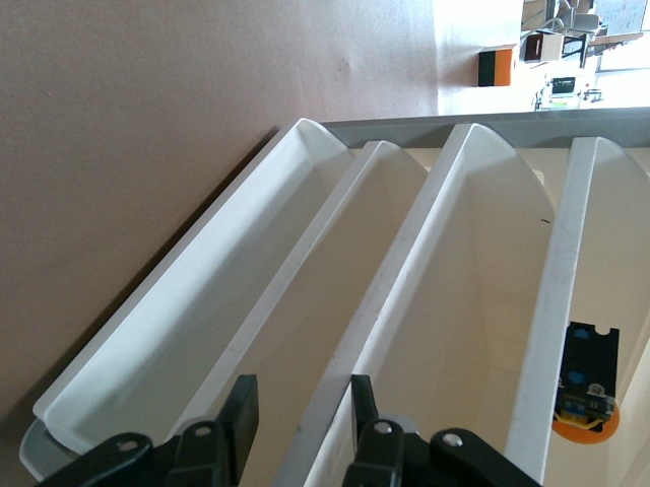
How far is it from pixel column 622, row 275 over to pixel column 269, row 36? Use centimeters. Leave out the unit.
31.0
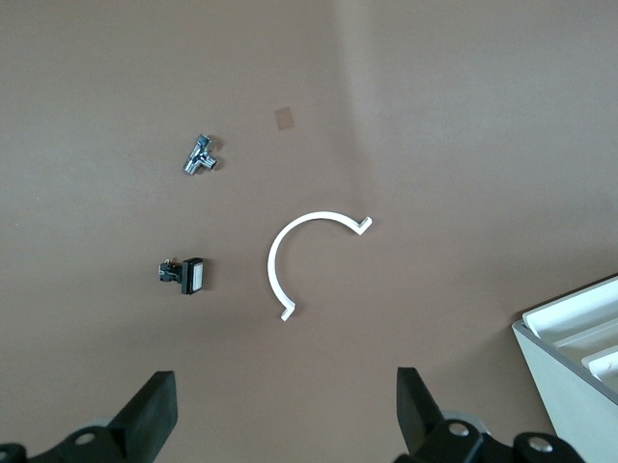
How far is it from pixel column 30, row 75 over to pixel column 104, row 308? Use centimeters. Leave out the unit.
36.4
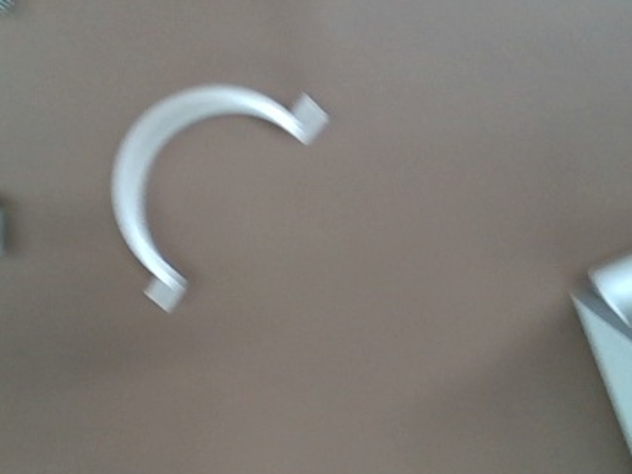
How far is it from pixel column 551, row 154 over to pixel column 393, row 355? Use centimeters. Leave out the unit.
21.0
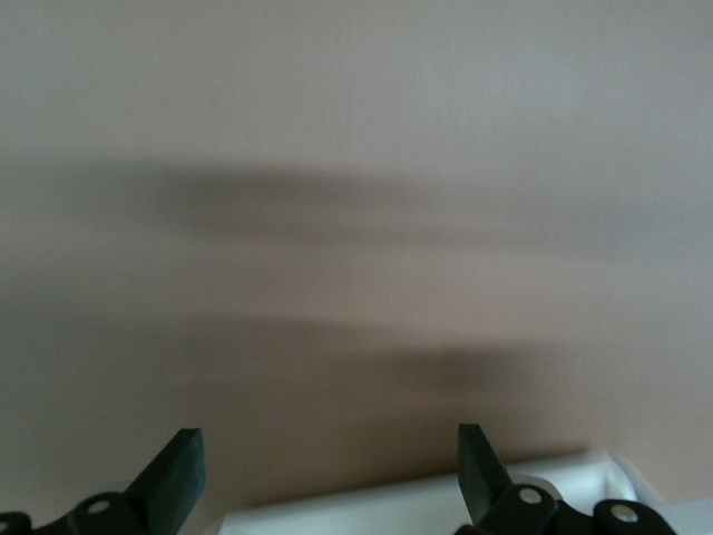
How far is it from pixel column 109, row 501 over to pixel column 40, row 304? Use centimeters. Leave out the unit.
18.9
